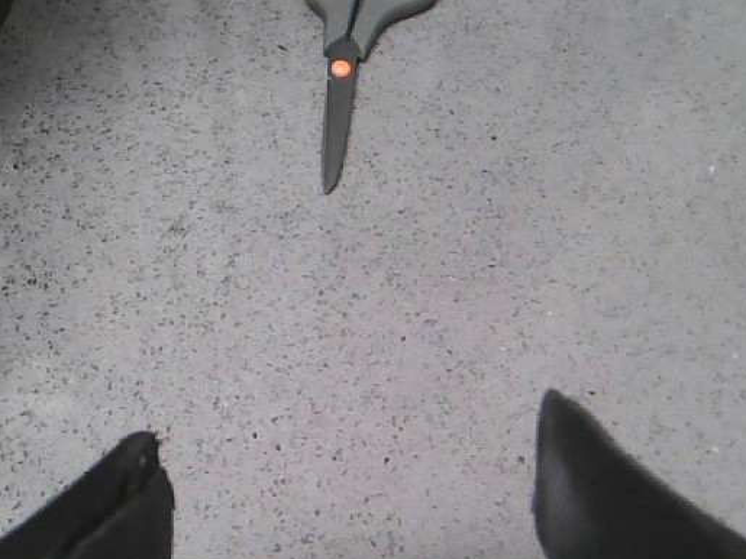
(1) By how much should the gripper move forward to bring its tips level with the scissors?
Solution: 339 mm
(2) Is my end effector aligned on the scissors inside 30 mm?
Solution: no
